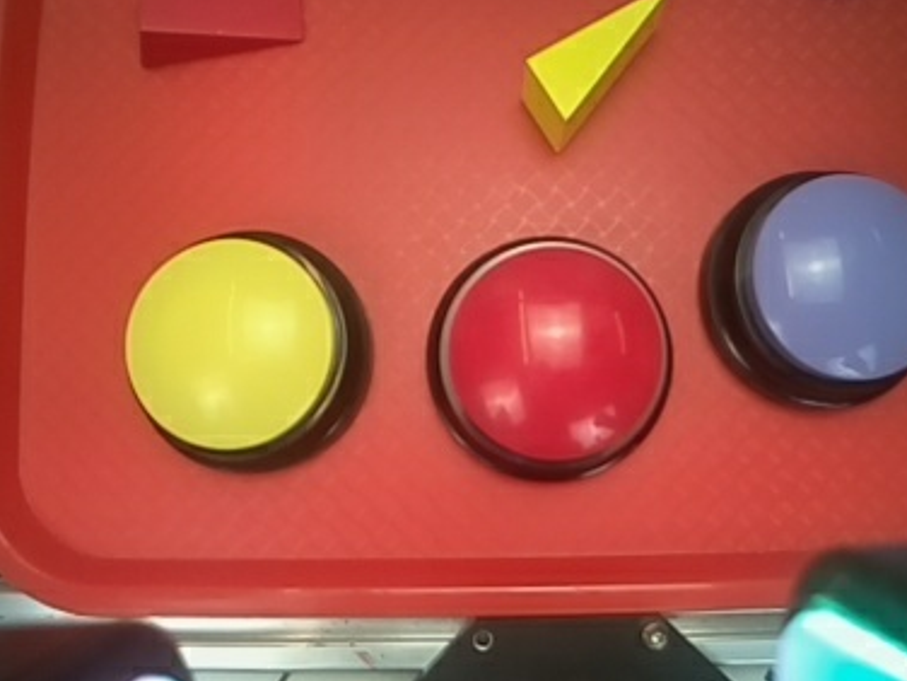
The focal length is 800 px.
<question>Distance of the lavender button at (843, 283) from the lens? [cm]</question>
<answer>25.9 centimetres.</answer>
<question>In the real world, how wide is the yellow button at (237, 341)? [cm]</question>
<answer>7.1 centimetres.</answer>
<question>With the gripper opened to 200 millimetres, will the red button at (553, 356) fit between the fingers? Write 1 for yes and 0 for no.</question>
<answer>1</answer>
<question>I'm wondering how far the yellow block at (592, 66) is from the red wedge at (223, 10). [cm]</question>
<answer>14.3 centimetres.</answer>
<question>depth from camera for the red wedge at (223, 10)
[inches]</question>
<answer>11.7 inches.</answer>
